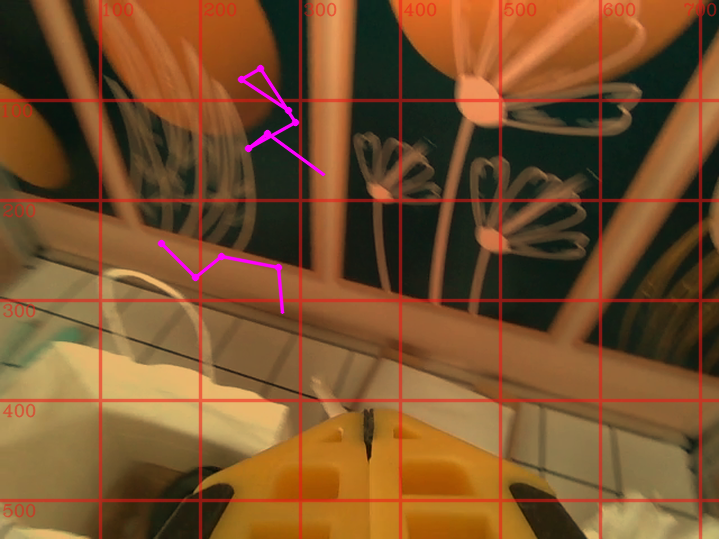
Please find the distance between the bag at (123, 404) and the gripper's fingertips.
~423 mm

